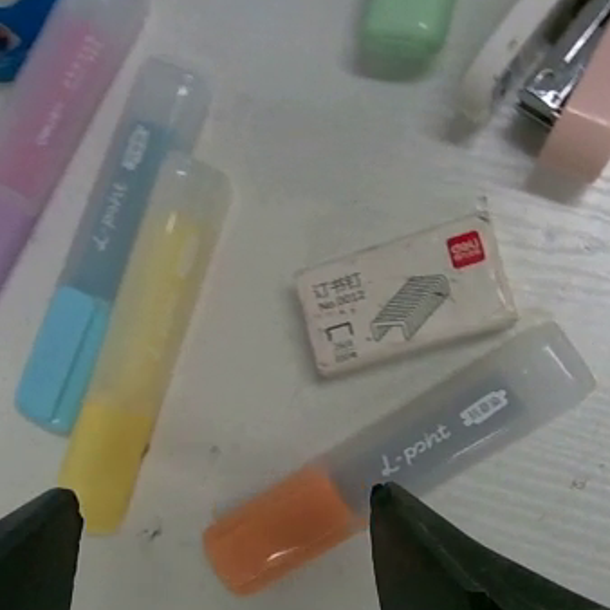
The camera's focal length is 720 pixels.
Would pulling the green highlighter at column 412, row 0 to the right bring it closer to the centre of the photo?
no
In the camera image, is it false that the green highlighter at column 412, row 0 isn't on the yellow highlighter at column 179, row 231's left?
no
